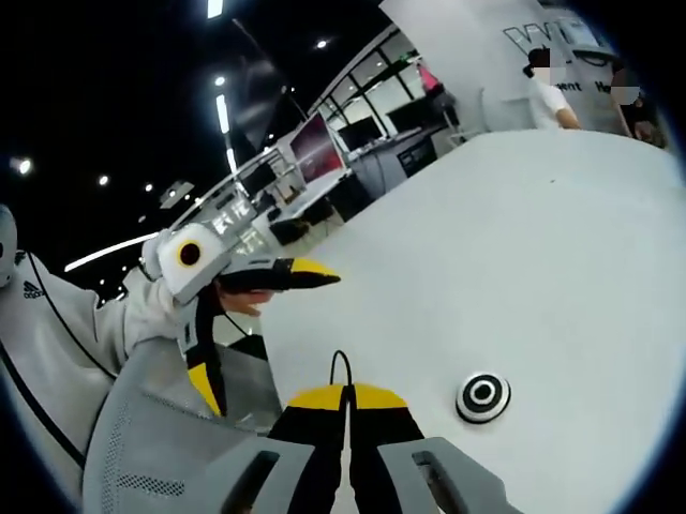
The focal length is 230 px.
Prompt: From this vantage point, how far off is the black-rimmed wheel at [482, 397]? Round it.
Response: 12 cm

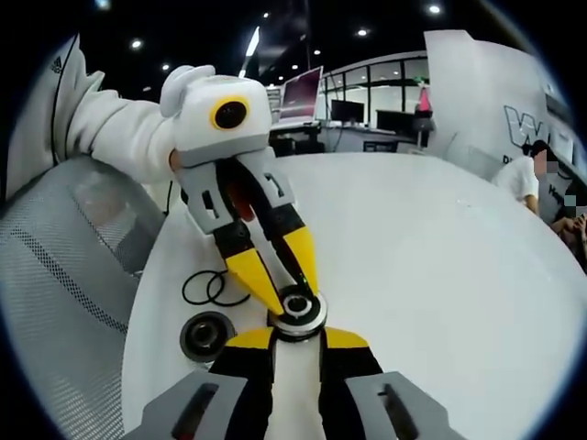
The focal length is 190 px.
Prompt: From this vantage point, how far off is the wheel at [204, 335]? Round it.
Response: 10 cm

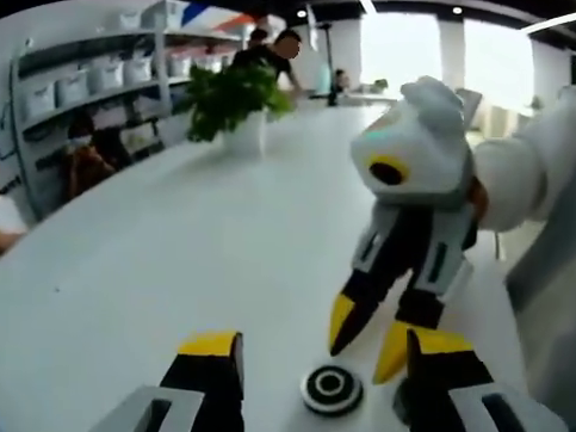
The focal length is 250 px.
Prompt: From this vantage point, how far off is the surface at [290, 374]? Round it.
Response: 17 cm

